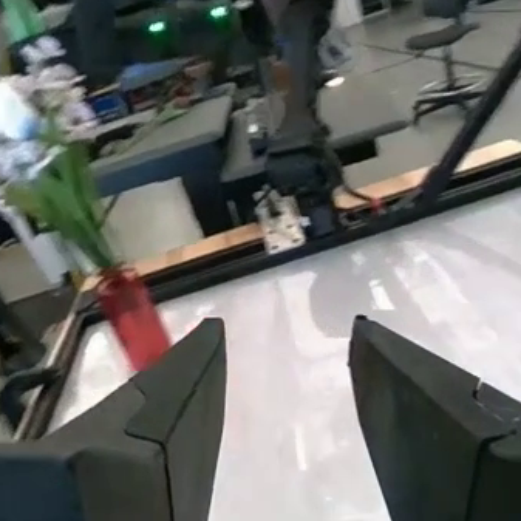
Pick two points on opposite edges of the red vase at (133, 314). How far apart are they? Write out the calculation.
Physical size: about 4.8 cm
Edge pixels: (112, 325), (154, 305)
Size in the image = sqrt((154 - 112)^2 + (325 - 305)^2) = 47 px
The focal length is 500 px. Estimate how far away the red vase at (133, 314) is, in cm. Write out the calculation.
Depth = focal length * physical size / size in the image = 500 * 4.8 / 47 = 51.1 cm
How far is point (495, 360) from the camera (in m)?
0.423
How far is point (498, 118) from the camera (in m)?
3.246
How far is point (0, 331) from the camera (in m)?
2.342
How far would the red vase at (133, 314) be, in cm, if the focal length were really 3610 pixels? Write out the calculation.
Depth = focal length * physical size / size in the image = 3610 * 4.8 / 47 = 368.7 cm
